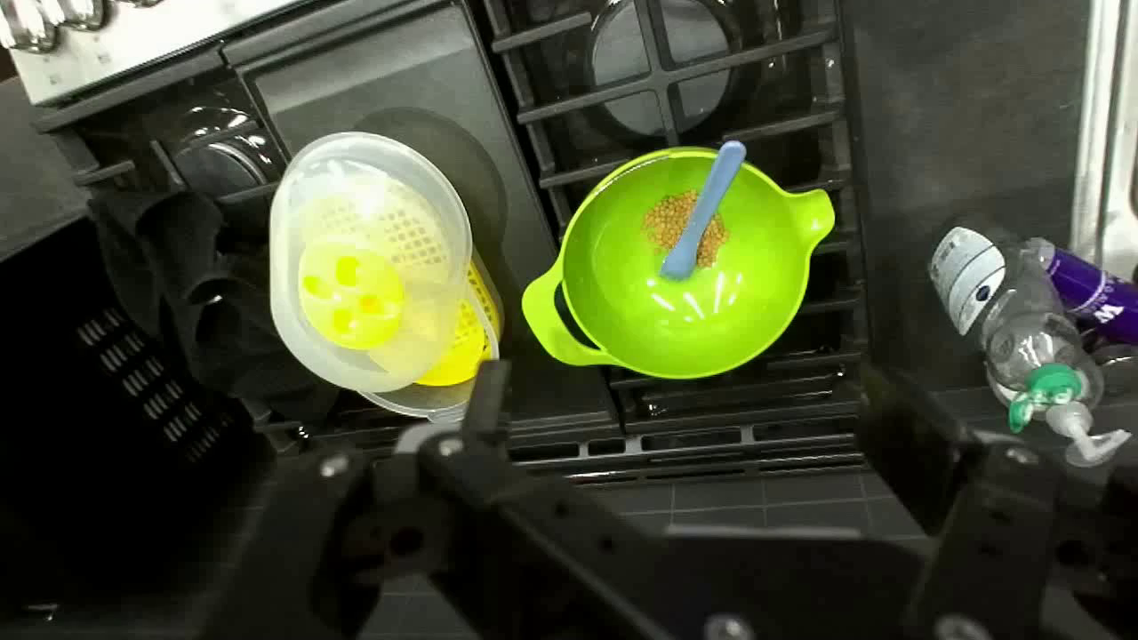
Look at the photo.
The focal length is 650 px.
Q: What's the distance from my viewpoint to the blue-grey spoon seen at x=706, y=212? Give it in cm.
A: 49.0 centimeters
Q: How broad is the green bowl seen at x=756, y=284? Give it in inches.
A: 7.3 inches
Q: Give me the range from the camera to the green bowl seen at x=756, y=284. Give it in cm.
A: 52.2 centimeters
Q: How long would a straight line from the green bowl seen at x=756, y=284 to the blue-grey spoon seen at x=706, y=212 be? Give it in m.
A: 0.077 meters
